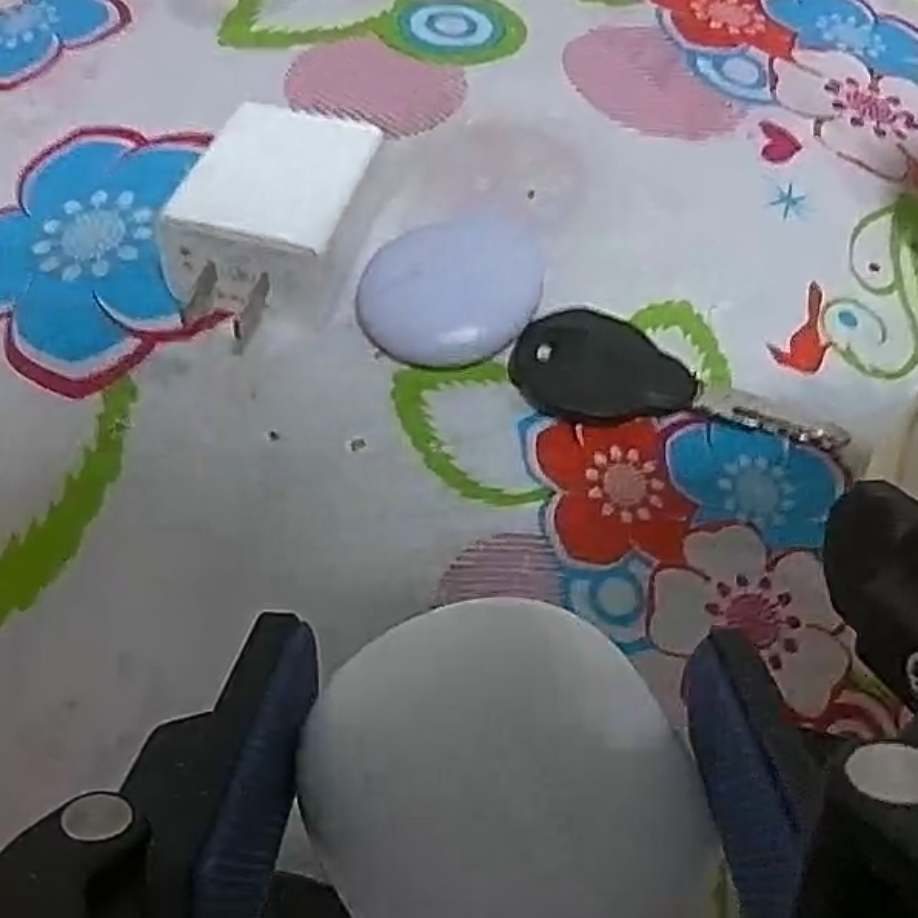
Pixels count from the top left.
[request] Where along the depth axis is the lilac disc at 447,296, counting from the camera? Report lengths in inches.
[reply] 8.2 inches
[request] Hey, how wide's the lilac disc at 447,296? Report lengths in inches.
[reply] 1.7 inches
